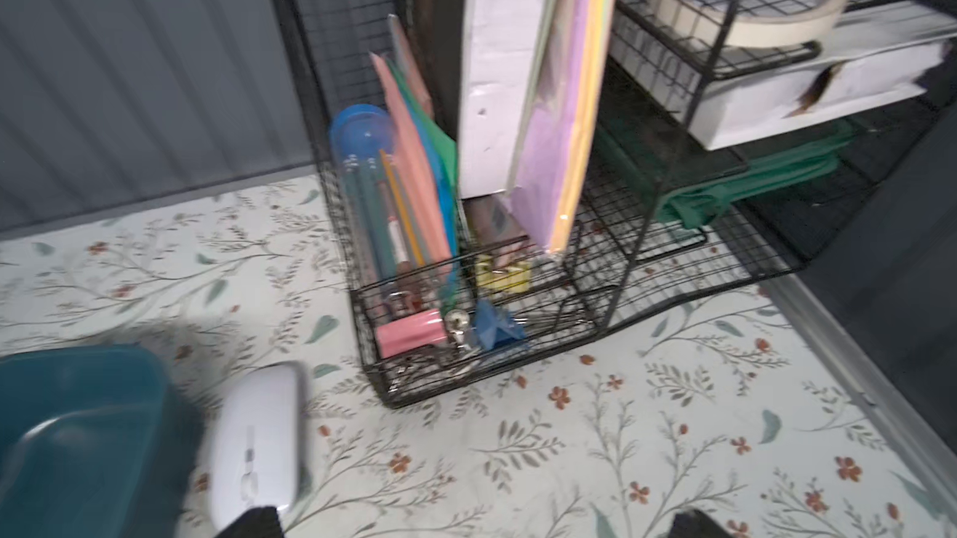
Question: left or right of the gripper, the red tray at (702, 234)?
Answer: No red tray in view

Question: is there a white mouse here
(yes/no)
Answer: Yes

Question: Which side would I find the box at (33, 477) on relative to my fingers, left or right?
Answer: Left

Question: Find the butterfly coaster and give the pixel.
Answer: No butterfly coaster in this image

